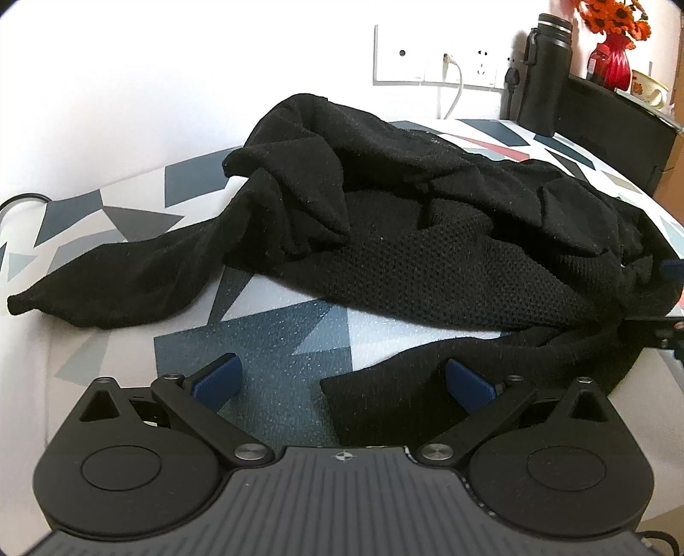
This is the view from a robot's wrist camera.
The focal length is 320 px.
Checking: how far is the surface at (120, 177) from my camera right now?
32.2cm, roughly.
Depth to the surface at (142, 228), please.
I'd estimate 24.4cm.
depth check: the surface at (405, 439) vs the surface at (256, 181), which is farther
The surface at (256, 181), I'd say.
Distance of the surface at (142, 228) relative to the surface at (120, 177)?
Estimated: 15.8cm.
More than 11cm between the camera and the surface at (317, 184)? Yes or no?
yes
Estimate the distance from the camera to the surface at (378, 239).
18.0cm from the camera.
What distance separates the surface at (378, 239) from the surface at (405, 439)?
10.8cm or so.
